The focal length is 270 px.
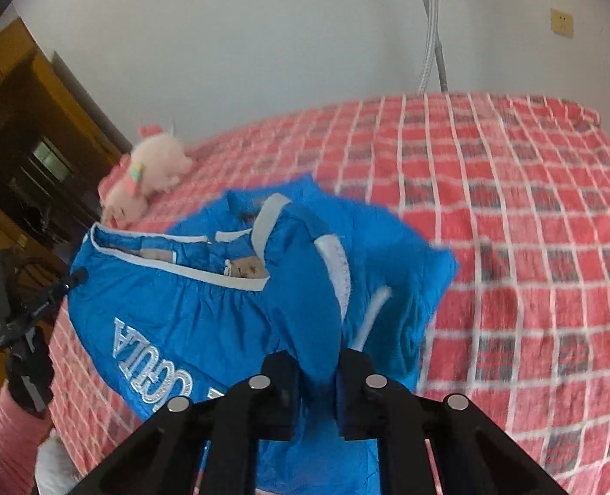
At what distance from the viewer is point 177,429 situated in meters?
0.053

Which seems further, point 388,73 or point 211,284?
point 388,73

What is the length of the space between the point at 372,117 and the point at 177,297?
0.455m

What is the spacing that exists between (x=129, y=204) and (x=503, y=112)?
86.8cm

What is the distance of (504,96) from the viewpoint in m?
0.366

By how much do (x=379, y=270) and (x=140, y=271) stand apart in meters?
0.257

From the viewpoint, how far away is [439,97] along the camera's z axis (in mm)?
431

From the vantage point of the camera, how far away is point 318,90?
887 mm

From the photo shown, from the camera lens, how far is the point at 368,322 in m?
0.210

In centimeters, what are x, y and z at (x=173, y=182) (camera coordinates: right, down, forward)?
(-34.8, -17.6, 63.2)

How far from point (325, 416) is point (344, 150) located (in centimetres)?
41.3

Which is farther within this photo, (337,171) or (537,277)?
(337,171)

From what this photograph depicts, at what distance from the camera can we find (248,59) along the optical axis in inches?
32.58

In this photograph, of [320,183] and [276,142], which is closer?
[320,183]

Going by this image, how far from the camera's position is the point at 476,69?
0.590m

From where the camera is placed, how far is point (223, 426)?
0.055 meters

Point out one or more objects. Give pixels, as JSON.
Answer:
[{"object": "wooden door", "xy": [26, 110]}]

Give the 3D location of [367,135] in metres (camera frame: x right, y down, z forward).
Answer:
(0.108, -0.198, 0.431)
